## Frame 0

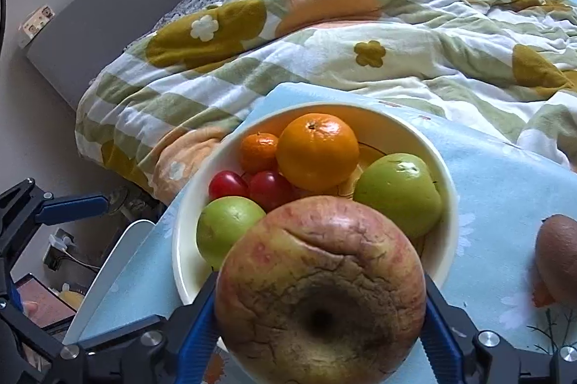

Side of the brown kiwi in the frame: right.
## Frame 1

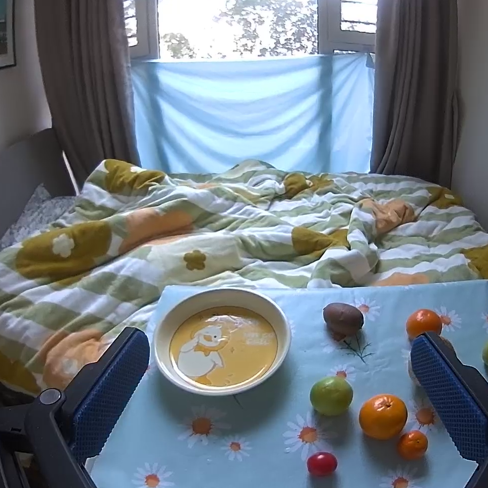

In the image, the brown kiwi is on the right.
